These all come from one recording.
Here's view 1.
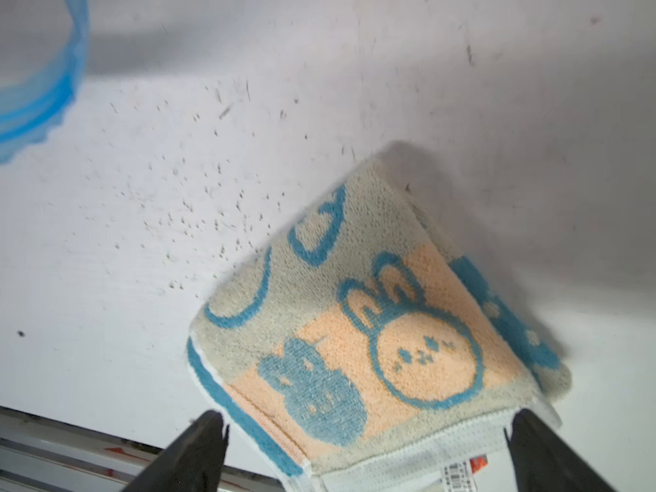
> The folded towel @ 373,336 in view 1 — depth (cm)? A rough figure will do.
15 centimetres
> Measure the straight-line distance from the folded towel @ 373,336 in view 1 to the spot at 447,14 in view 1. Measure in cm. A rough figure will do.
13 centimetres
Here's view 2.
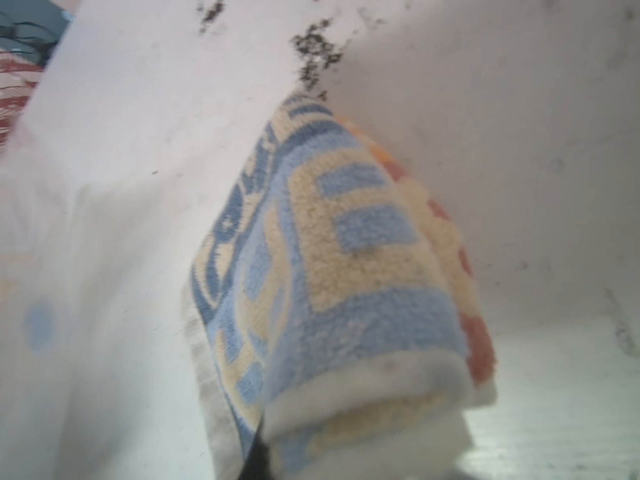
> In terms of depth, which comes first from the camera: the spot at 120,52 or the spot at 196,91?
The spot at 196,91
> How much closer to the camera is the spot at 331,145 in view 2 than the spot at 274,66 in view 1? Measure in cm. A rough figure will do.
7 centimetres
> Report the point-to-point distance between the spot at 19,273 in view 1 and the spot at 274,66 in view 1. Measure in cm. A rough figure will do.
23 centimetres
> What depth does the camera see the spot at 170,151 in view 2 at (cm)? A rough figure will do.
20 centimetres
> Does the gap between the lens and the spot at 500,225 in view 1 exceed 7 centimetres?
Yes
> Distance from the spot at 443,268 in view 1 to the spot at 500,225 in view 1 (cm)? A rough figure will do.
4 centimetres
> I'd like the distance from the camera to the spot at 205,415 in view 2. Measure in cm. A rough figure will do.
19 centimetres
